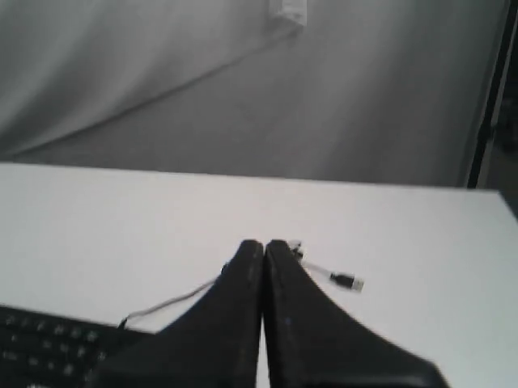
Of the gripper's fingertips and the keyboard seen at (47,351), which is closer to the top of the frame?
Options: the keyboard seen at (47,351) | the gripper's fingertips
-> the gripper's fingertips
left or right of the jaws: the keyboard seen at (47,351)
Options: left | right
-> left
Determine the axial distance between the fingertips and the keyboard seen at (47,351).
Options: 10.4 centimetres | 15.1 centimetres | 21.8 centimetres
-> 21.8 centimetres
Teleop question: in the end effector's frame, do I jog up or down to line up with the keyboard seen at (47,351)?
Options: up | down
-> down
